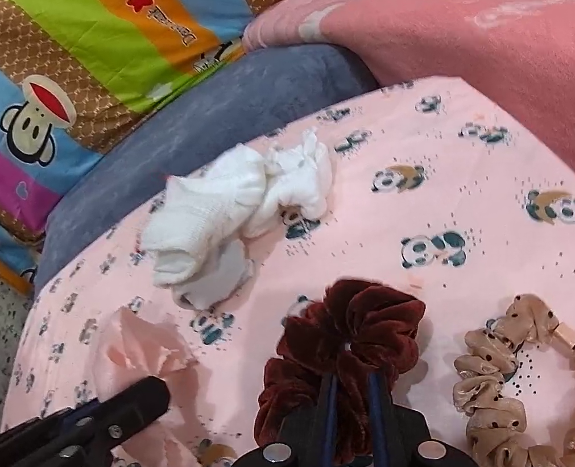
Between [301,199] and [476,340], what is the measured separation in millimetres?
129

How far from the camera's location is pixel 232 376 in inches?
6.87

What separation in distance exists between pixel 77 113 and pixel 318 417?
2.859ft

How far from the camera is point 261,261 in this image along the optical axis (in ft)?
0.737

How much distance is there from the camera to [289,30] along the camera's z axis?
65.2 centimetres

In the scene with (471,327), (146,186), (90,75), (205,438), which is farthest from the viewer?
(90,75)

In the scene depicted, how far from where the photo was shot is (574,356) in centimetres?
9.4

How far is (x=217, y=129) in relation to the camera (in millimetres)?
541

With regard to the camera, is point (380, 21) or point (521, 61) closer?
point (521, 61)

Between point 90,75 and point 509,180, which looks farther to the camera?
point 90,75

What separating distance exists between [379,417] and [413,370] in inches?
2.41

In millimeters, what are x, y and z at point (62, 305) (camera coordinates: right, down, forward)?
(-283, 71, 368)

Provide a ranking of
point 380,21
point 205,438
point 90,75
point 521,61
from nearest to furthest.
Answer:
point 205,438 → point 521,61 → point 380,21 → point 90,75

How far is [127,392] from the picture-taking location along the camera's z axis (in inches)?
4.92

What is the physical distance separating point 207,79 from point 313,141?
2.326 ft

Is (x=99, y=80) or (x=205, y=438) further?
(x=99, y=80)

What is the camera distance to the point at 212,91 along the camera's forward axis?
702 millimetres

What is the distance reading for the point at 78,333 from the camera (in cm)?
29.9

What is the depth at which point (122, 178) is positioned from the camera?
550 millimetres

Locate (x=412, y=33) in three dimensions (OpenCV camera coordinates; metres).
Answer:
(0.138, -0.257, 0.372)

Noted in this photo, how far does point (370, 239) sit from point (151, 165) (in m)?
0.447

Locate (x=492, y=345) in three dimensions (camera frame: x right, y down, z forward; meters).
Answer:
(0.076, 0.040, 0.111)

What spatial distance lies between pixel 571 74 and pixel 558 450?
288mm
